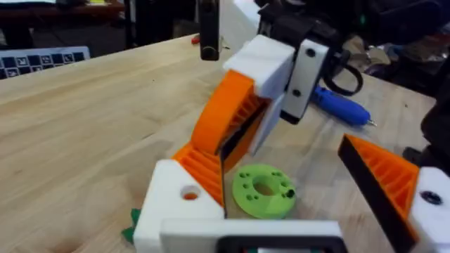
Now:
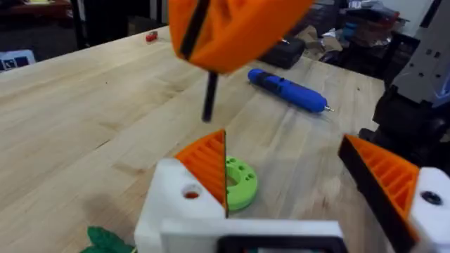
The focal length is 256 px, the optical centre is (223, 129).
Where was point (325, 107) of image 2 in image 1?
[368, 121]
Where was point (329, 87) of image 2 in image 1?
[373, 101]
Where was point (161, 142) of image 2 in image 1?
hidden
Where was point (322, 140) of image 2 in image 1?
hidden
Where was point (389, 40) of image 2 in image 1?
[445, 56]
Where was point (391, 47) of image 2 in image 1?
[447, 64]
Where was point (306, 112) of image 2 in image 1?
[346, 125]
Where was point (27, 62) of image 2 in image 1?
[83, 58]
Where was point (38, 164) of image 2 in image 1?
[91, 148]
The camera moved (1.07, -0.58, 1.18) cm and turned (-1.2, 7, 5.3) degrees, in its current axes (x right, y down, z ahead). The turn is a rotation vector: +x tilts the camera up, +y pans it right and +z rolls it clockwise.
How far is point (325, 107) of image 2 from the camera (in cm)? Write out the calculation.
In image 1: (368, 121)
Lens distortion: small
Without the rotation = (368, 121) rotated by (1.2, -7, -5.3) degrees = (328, 105)
Parallax in x = 328 − 325 = 3 px, too small to triangulate
Depth ≈ 62.0 cm
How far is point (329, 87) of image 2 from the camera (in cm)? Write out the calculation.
In image 1: (373, 101)
Lens distortion: small
Without the rotation = (373, 101) rotated by (1.2, -7, -5.3) degrees = (331, 86)
Parallax in x = 331 − 329 = 2 px, too small to triangulate
Depth ≈ 74.6 cm
